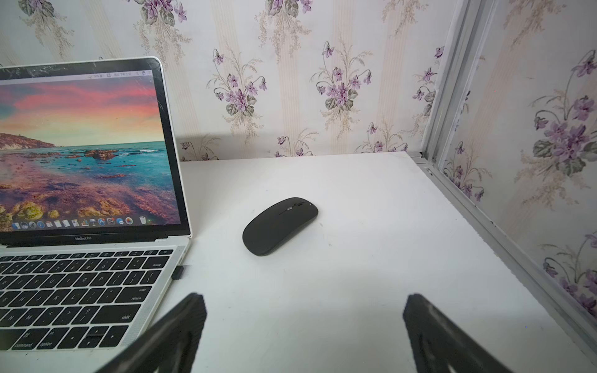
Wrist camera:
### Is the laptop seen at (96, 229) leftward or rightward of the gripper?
Relative to my fingers, the laptop seen at (96, 229) is on my left.

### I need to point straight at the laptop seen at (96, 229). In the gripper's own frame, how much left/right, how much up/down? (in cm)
In the gripper's frame, pointing the fingers straight at the laptop seen at (96, 229) calls for a shift of 28.2 cm to the left and 9.1 cm down.

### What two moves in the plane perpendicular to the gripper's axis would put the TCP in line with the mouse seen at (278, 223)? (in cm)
Aligning the claw with the mouse seen at (278, 223) in the gripper's own frame takes 3.1 cm to the left and 8.2 cm down.

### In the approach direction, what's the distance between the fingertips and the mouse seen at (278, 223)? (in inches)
The axial distance from the jaws to the mouse seen at (278, 223) is 6.7 in.

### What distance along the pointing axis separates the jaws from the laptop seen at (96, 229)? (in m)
The along-axis distance from the fingertips to the laptop seen at (96, 229) works out to 0.165 m.

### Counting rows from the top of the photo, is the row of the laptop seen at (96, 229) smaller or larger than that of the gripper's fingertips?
The row number is smaller for the laptop seen at (96, 229).

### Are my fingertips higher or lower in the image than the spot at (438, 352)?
In the image, the fingertips appear higher than the spot at (438, 352).

